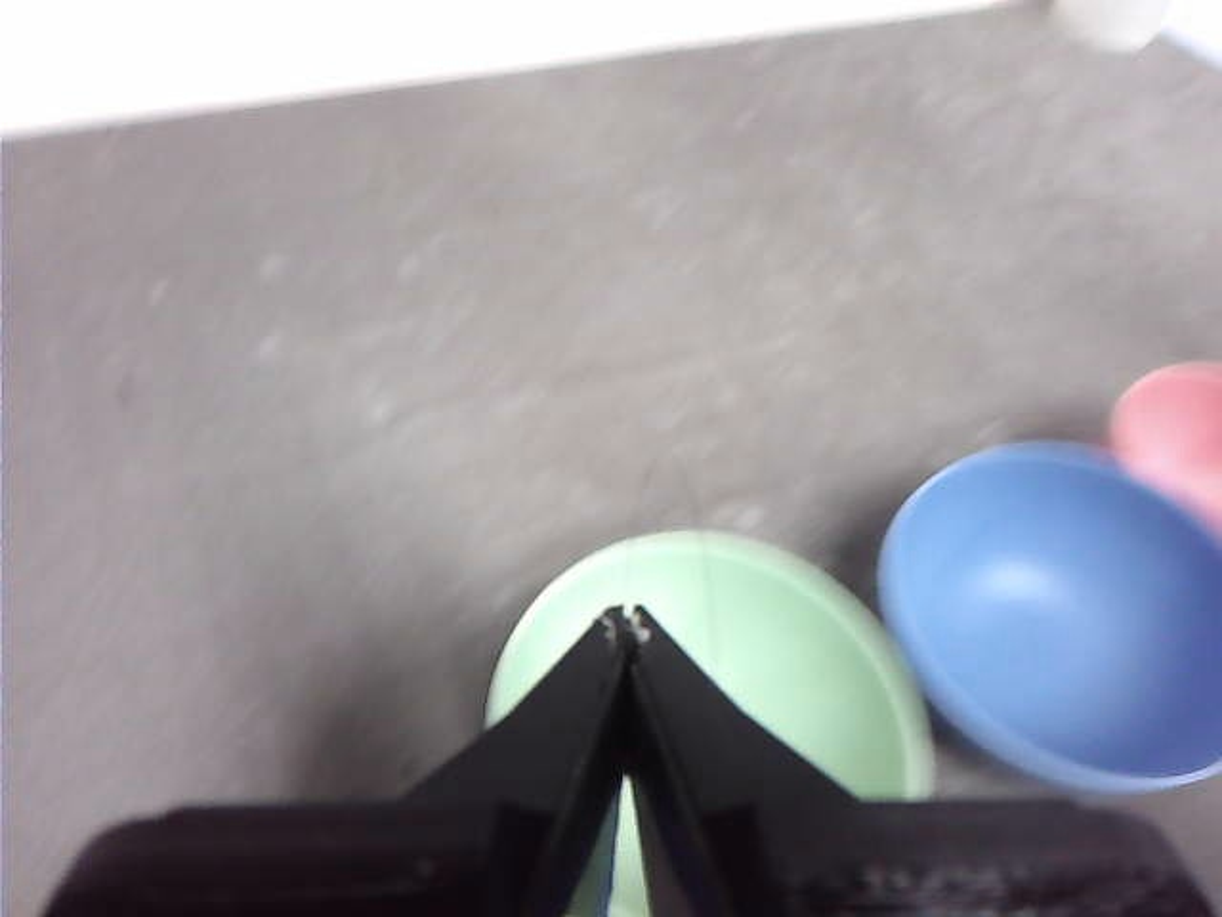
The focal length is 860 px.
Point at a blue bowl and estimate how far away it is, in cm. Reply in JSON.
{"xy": [1051, 587], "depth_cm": 43.5}
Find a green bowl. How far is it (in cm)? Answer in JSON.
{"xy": [766, 621], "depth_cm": 36.3}
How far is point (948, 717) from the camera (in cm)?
37.1
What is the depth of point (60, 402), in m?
0.475
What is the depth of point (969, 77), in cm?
84.4
